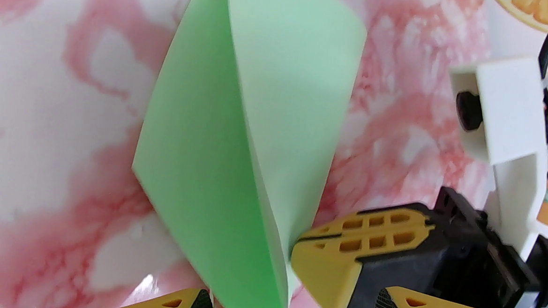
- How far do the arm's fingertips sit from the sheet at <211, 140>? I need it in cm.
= 5.7
